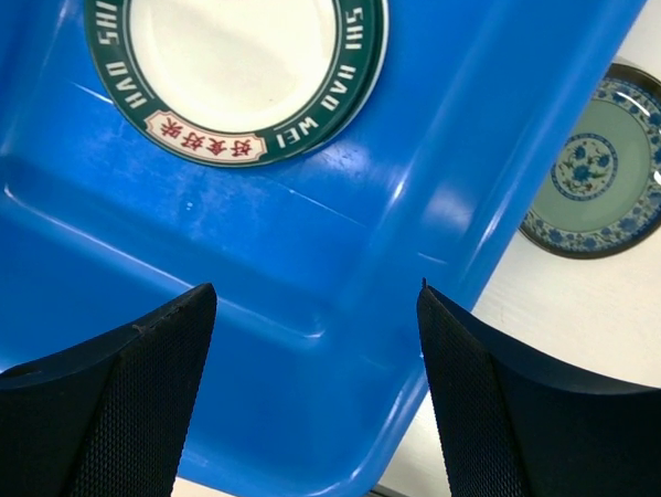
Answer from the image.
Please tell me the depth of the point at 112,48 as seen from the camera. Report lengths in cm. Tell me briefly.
The point at 112,48 has a depth from the camera of 29.9 cm.
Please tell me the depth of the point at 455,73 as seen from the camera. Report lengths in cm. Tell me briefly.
The point at 455,73 has a depth from the camera of 32.8 cm.
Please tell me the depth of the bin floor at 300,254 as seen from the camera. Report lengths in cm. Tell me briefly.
The bin floor at 300,254 has a depth from the camera of 35.8 cm.
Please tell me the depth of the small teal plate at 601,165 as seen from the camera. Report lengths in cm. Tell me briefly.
The small teal plate at 601,165 has a depth from the camera of 34.4 cm.
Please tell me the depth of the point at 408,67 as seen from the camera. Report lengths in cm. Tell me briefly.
The point at 408,67 has a depth from the camera of 32.8 cm.
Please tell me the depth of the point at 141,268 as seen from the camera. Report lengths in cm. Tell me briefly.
The point at 141,268 has a depth from the camera of 35.6 cm.
